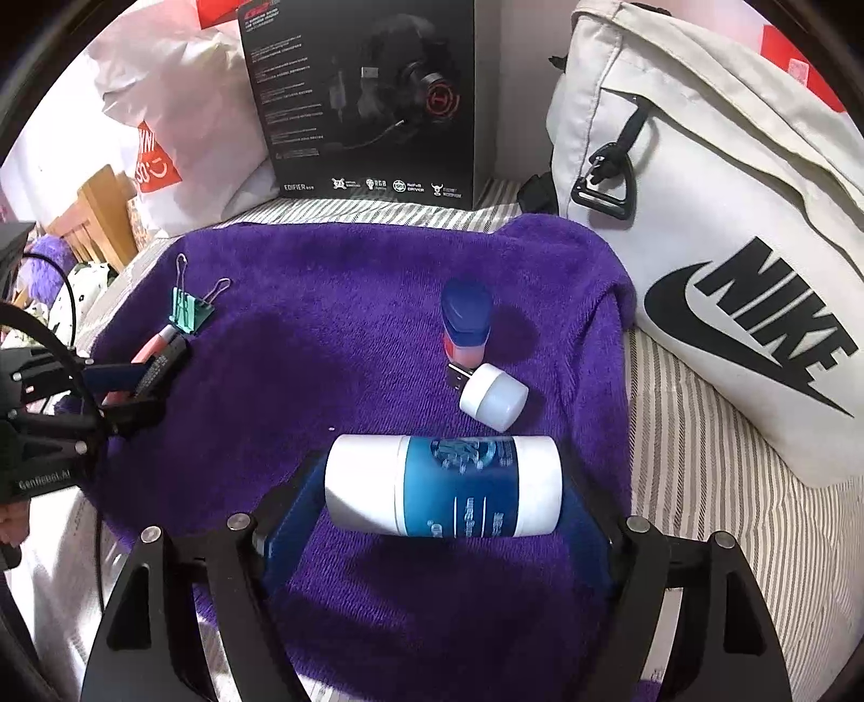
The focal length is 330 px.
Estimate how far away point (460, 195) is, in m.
0.25
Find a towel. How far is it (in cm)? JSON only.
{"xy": [322, 339], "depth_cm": 17.4}
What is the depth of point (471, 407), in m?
0.13
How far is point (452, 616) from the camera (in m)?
0.10
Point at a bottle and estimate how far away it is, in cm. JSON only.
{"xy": [400, 486], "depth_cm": 9.4}
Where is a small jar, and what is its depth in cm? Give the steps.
Position in the image: (466, 301)
Edge pixels: (461, 365), (468, 280)
Size in the image = √((468 - 461)² + (365 - 280)²) = 85 px
Real size ≈ 3.9 cm
Depth = focal length × real size / size in the image = 330 × 3.9 / 85 = 15.1 cm
